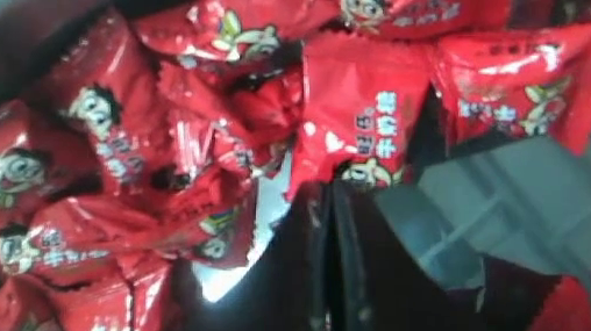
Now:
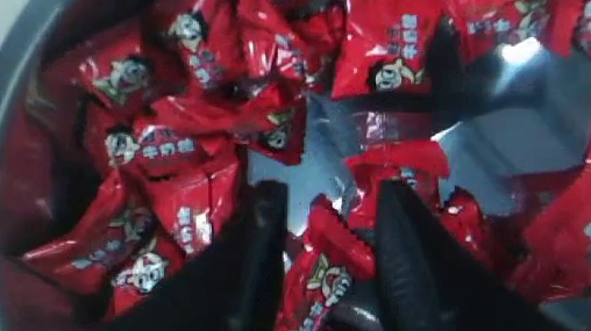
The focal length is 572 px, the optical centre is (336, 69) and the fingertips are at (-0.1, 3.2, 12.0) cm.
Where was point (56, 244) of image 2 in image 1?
out of view
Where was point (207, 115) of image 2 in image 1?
[121, 223]
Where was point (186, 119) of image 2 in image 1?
[92, 229]
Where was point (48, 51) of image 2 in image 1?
out of view
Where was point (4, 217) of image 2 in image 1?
out of view
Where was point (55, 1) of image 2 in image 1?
out of view
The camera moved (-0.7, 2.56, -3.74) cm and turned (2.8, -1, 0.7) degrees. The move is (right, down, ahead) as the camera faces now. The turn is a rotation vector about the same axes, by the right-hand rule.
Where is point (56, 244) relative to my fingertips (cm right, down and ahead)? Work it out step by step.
Same point in image 1: out of view, so can't triangulate
Depth by eye ≈ 16.4 cm
Right of the camera = (x − centre x) × depth ÷ focal length = (56 − 336) × 16.4 ÷ 572 = -8.0 cm
Down from the camera = (y − centre y) × depth ÷ focal length = (244 − 69) × 16.4 ÷ 572 = 5.0 cm
From the fingertips = (right, down, depth) − fingertips = (-8.0, 5.0, 16.4) − (-0.1, 3.2, 12.0) = (-7.9, 1.8, 4.4) cm
Between the fingers? no
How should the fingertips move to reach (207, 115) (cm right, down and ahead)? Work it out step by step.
Same point in image 1: (121, 223)
Lens distortion: small
Without the rotation = (121, 223) rotated by (-2.8, 1, -0.7) degrees = (131, 255)
Disparity in y = 255 − 115 = 140 px
Pixels from centre = 255 − 69 = 186 px
Depth = (focal length × move down − pixels from centre × move ahead) ÷ disparity = (572 × 2.56 − 186 × (-3.74)) ÷ 140 = (1464.32 − (-695.64)) ÷ 140 = 2159.96 ÷ 140 = 15.4 cm
Right of the camera = (x − centre x) × depth ÷ focal length = (207 − 336) × 15.4 ÷ 572 = -3.5 cm
Down from the camera = (y − centre y) × depth ÷ focal length = (115 − 69) × 15.4 ÷ 572 = 1.2 cm
From the fingertips = (right, down, depth) − fingertips = (-3.5, 1.2, 15.4) − (-0.1, 3.2, 12.0) = (-3.4, -2.0, 3.4) cm
Between the fingers? no
